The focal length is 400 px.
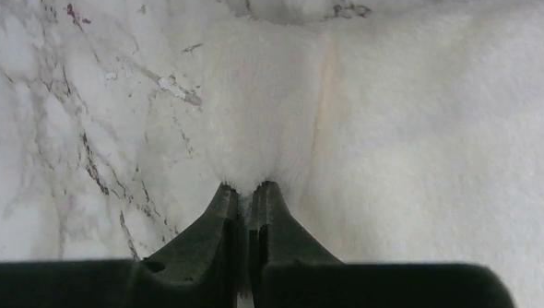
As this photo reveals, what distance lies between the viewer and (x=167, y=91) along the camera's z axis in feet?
0.582

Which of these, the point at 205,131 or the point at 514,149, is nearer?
the point at 514,149

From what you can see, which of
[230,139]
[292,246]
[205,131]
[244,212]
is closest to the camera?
[292,246]

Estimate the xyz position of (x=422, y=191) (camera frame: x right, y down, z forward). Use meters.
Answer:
(0.059, 0.014, 0.156)

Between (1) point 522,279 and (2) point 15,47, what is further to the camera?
(2) point 15,47

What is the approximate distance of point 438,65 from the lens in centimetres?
14.8

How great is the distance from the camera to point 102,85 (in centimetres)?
18.1

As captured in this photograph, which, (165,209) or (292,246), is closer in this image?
(292,246)

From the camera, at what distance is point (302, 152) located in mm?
156

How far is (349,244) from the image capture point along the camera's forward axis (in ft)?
0.538

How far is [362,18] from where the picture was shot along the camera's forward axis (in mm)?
163

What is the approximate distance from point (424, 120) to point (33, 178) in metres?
0.177

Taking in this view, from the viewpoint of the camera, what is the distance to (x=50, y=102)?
7.30 inches

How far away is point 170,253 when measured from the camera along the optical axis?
81 mm

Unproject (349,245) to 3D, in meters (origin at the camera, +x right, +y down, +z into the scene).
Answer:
(0.032, 0.037, 0.164)

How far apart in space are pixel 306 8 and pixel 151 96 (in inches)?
3.08

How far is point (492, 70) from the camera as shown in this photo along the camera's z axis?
14.3 centimetres

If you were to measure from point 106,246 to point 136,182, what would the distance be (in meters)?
0.034

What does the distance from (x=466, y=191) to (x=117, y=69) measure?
15.6 cm

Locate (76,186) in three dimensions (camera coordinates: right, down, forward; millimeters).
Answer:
(-91, 15, 186)

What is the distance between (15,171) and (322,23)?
16.0cm

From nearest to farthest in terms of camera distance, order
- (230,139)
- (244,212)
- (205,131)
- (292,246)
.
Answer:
(292,246) < (244,212) < (230,139) < (205,131)

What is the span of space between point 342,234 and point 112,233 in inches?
4.13
